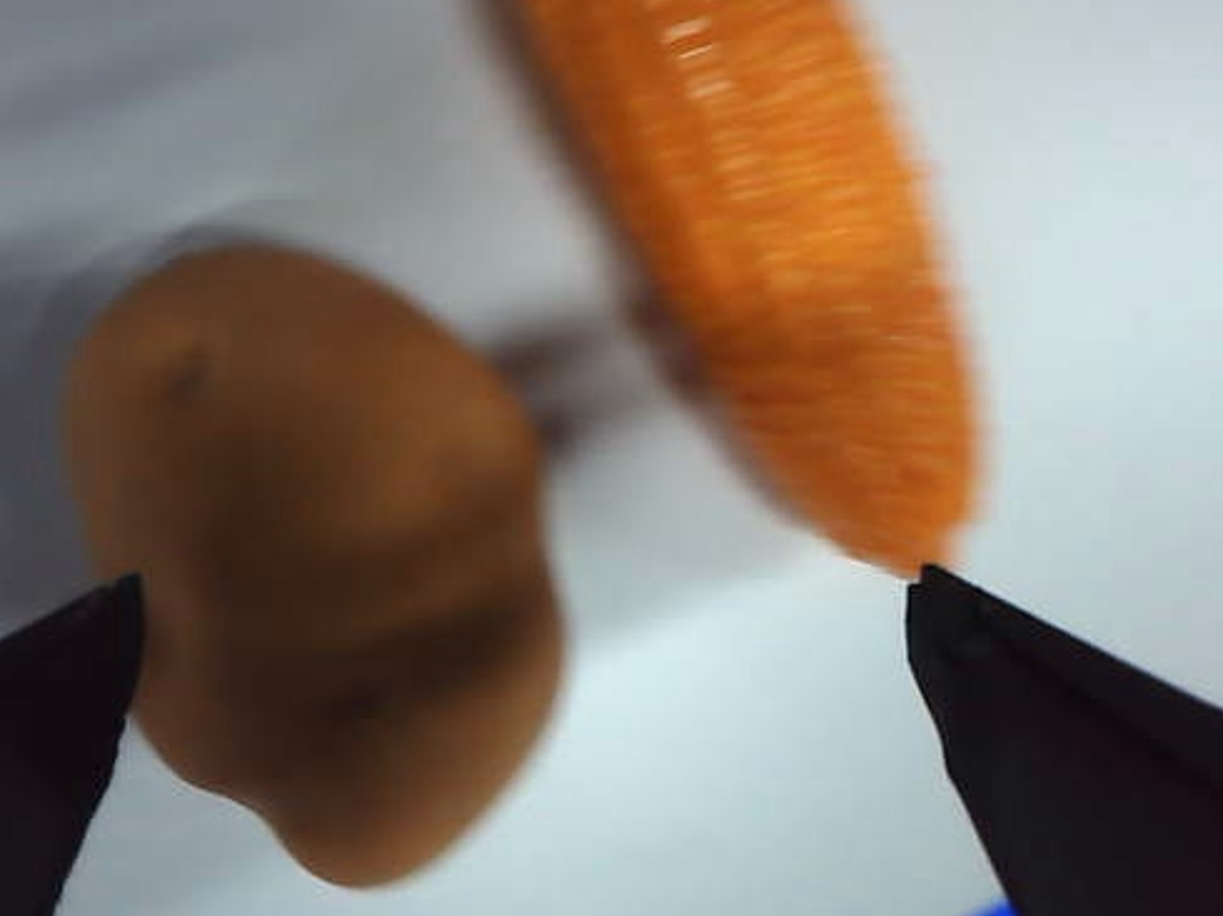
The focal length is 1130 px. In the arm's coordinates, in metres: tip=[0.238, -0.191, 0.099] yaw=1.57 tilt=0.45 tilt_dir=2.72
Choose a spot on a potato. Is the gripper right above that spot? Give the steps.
Potato: at (325, 580)
Spot straight below the gripper: (491, 580)
Gap right in the image ~ -0.024 m
Gap up in the image ~ 0.001 m
Image right, in the arm's axes = (cos(yaw), sin(yaw)) = (cos(1.57), sin(1.57)) = (0.001, 1.000)
Image up, in the arm's axes = (-sin(yaw), cos(yaw)) = (-1.000, 0.001)
Move = gap right * image right + gap up * image up = -0.024 * (0.001, 1.000) + 0.001 * (-1.000, 0.001) = (-0.001, -0.024) m
New position = tip + move = (0.238, -0.191) + (-0.001, -0.024) = (0.237, -0.215) m
Distance to move = sqrt((-0.001)**2 + (-0.024)**2) = 0.024 m
Lined up (within 0.02 m)? 0.024 >= 0.02, so no
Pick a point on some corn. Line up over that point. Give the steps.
Corn: at (750, 183)
Spot straight below the gripper: (491, 580)
Gap right in the image ~ 0.041 m
Gap up in the image ~ 0.059 m
Image right, in the arm's axes = (cos(yaw), sin(yaw)) = (cos(1.57), sin(1.57)) = (0.001, 1.000)
Image up, in the arm's axes = (-sin(yaw), cos(yaw)) = (-1.000, 0.001)
Move = gap right * image right + gap up * image up = 0.041 * (0.001, 1.000) + 0.059 * (-1.000, 0.001) = (-0.059, 0.041) m
New position = tip + move = (0.238, -0.191) + (-0.059, 0.041) = (0.179, -0.150) m
Distance to move = sqrt((-0.059)**2 + 0.041**2) = 0.072 m
Lined up already (within 0.02 m)? 0.072 >= 0.02, so no
